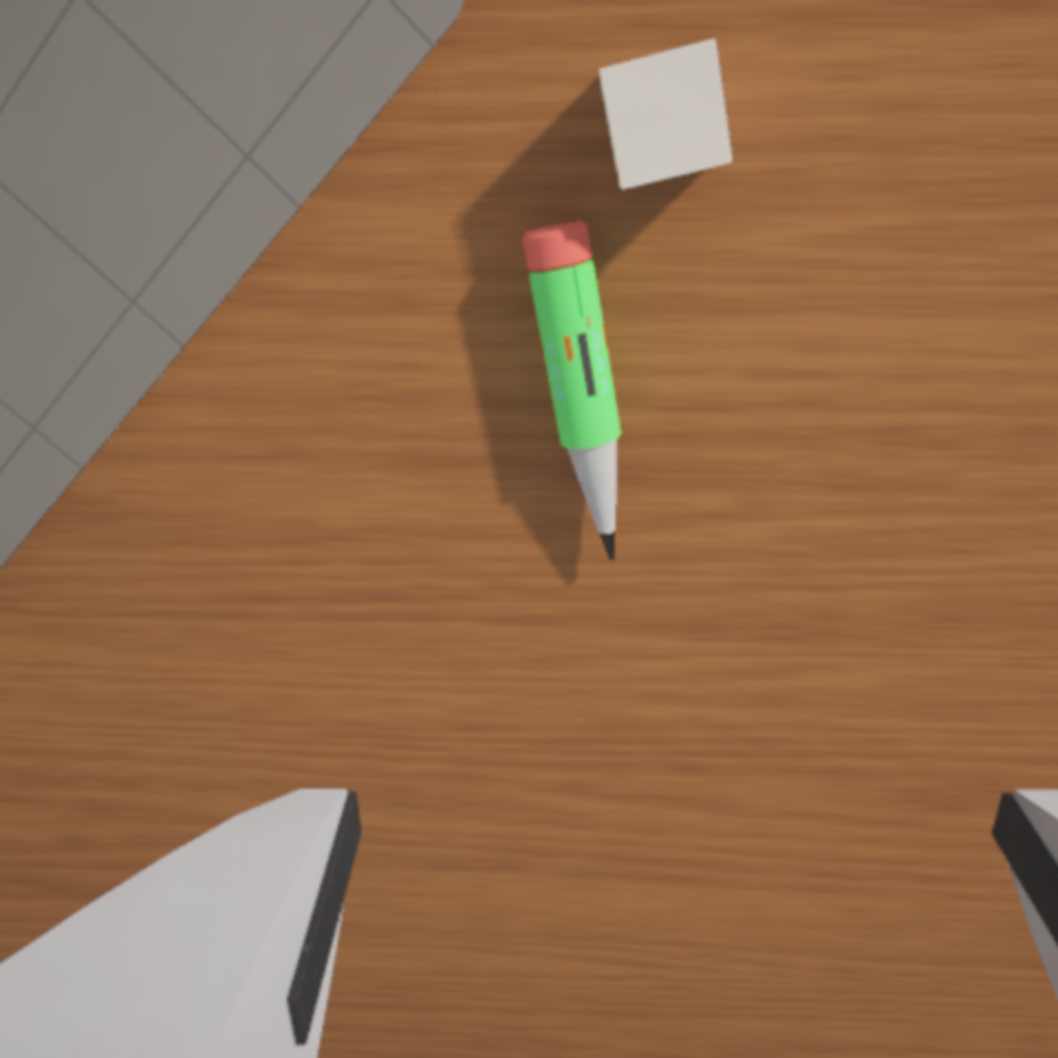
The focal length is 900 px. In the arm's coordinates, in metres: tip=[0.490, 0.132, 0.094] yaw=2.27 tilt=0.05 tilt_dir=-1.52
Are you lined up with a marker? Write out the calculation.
Marker: at (576, 362)
Spot straight below the gripper: (626, 405)
Offset right in the picture ≈ -0.013 m
Offset up in the picture ≈ 0.017 m
Picture right, in the arm's axes = (cos(yaw), sin(yaw)) = (cos(2.27), sin(2.27)) = (-0.644, 0.765)
Picture up, in the arm's axes = (-sin(yaw), cos(yaw)) = (-0.765, -0.644)
Move = offset right · picture right + offset up · picture up = -0.013 · (-0.644, 0.765) + 0.017 · (-0.765, -0.644) = (-0.005, -0.021) m
Goal = tip + move = (0.490, 0.132) + (-0.005, -0.021) = (0.485, 0.111) m
Distance to move = √((-0.005)² + (-0.021)²) = 0.022 m
Lined up (within 0.02 m)? 0.022 ≥ 0.02, so no
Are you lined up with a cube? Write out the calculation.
Cube: at (666, 113)
Spot straight below the gripper: (626, 405)
Offset right in the picture ≈ 0.007 m
Offset up in the picture ≈ 0.075 m
Picture right, in the arm's axes = (cos(yaw), sin(yaw)) = (cos(2.27), sin(2.27)) = (-0.644, 0.765)
Picture up, in the arm's axes = (-sin(yaw), cos(yaw)) = (-0.765, -0.644)
Move = offset right · picture right + offset up · picture up = 0.007 · (-0.644, 0.765) + 0.075 · (-0.765, -0.644) = (-0.062, -0.043) m
Goal = tip + move = (0.490, 0.132) + (-0.062, -0.043) = (0.428, 0.089) m
Distance to move = √((-0.062)² + (-0.043)²) = 0.075 m
Lined up (within 0.02 m)? 0.075 ≥ 0.02, so no
